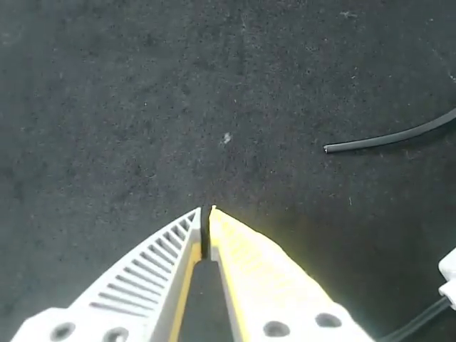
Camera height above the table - 18.2 centimeters
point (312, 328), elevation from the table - 10.0 centimeters
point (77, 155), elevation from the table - 0.0 centimeters
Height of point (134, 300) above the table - 9.4 centimeters
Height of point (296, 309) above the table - 9.5 centimeters
